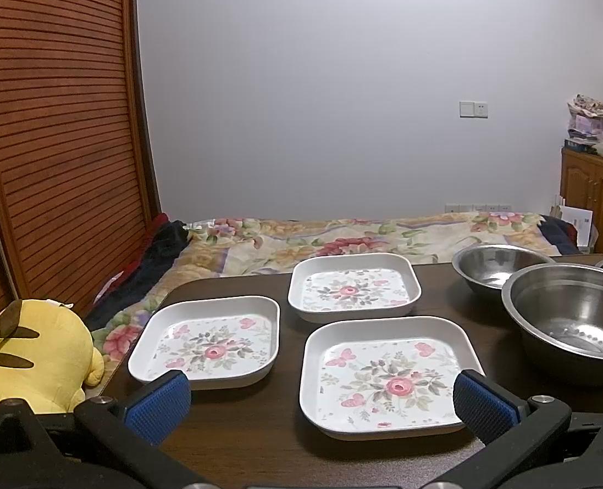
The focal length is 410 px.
distance camera to point (368, 478): 23.5 centimeters
distance camera to point (518, 389): 29.1 centimeters
can see the flowered bed: true
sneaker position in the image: not in the image
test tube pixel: not visible
